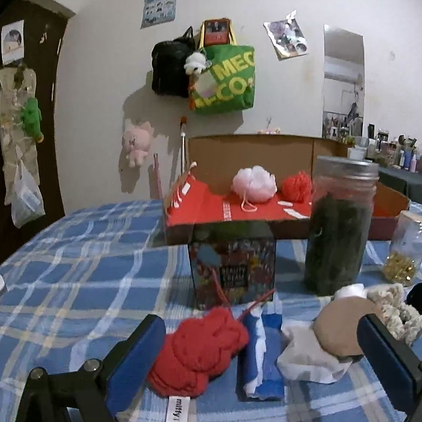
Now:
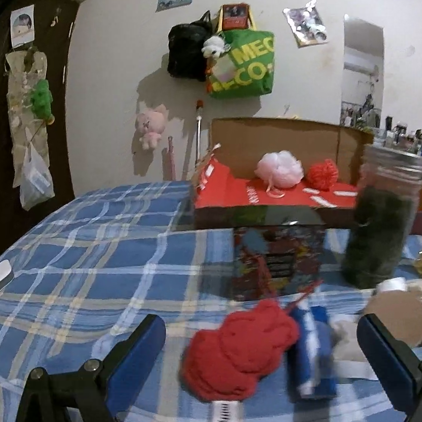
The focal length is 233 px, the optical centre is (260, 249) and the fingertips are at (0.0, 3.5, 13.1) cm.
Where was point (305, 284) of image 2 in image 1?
[262, 293]
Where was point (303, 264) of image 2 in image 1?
[256, 274]
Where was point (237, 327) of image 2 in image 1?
[187, 330]
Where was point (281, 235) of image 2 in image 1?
[233, 248]
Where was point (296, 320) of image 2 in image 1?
[247, 326]
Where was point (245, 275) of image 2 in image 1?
[204, 286]
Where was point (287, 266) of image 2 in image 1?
[242, 277]
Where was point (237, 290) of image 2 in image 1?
[198, 300]
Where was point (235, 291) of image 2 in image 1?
[197, 301]
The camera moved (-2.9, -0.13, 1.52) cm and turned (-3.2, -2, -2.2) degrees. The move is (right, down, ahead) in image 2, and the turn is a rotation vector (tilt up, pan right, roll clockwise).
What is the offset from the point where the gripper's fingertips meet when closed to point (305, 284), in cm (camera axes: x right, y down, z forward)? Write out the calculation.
In image 1: (262, 293)
Lens distortion: small
Without the rotation = (262, 293) rotated by (3.2, 2, 2.2) degrees = (269, 280)
Parallax in x = 269 - 305 = -36 px
Pixels from centre = 269 - 260 = 9 px
Depth = (focal length * move right - pixels from centre * move ahead) / parallax = (233 * (-2.9) - 9 * 1.52) / (-36) = (-675.7 - 13.68) / (-36) = -689.38 / (-36) = 19.1 cm
Right of the camera = (x - centre x) * depth / focal length = (305 - 260) * 19.1 / 233 = 3.7 cm
Down from the camera = (y - centre y) * depth / focal length = (284 - 249) * 19.1 / 233 = 2.9 cm
Offset = (right, down, depth) - fingertips = (3.7, 2.9, 19.1) - (0.0, 3.5, 13.1) = (3.7, -0.6, 6.0) cm
If I closed now, would that point be between the fingertips? no
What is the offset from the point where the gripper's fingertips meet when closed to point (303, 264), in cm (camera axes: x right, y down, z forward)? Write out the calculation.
In image 1: (256, 274)
Lens distortion: small
Without the rotation = (256, 274) rotated by (3.2, 2, 2.2) degrees = (263, 261)
Parallax in x = 263 - 303 = -40 px
Pixels from centre = 263 - 260 = 3 px
Depth = (focal length * move right - pixels from centre * move ahead) / parallax = (233 * (-2.9) - 3 * 1.52) / (-40) = (-675.7 - 4.56) / (-40) = -680.26 / (-40) = 17.0 cm
Right of the camera = (x - centre x) * depth / focal length = (303 - 260) * 17.0 / 233 = 3.1 cm
Down from the camera = (y - centre y) * depth / focal length = (264 - 249) * 17.0 / 233 = 1.1 cm
Offset = (right, down, depth) - fingertips = (3.1, 1.1, 17.0) - (0.0, 3.5, 13.1) = (3.1, -2.4, 3.9) cm
If I closed now, would that point be between the fingertips? no
